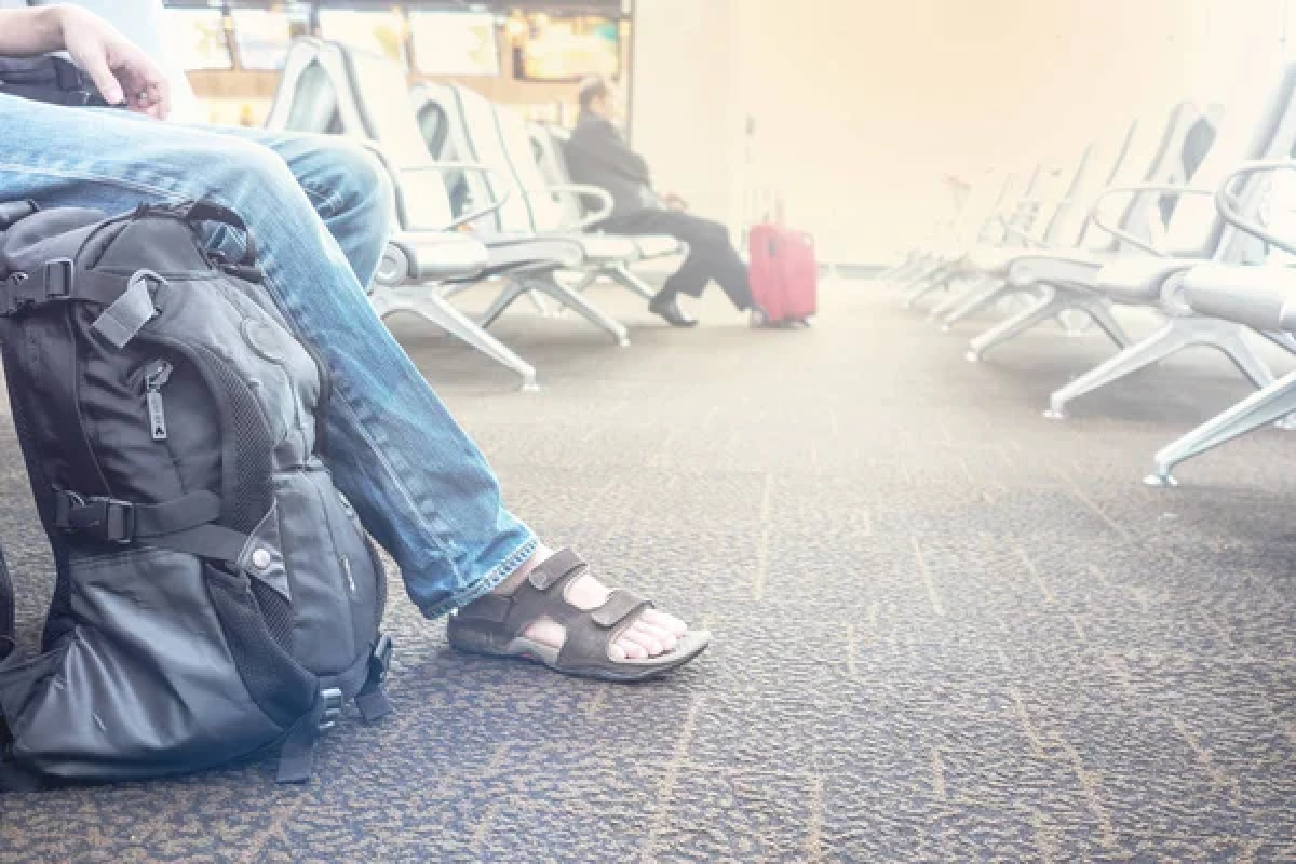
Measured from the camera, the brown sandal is 1.8 metres away.
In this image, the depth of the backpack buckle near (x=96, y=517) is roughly 1.6 metres.
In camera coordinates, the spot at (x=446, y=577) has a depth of 1.8 metres.
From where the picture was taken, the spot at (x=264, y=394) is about 1.6 metres away.
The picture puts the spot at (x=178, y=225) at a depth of 1.7 metres.
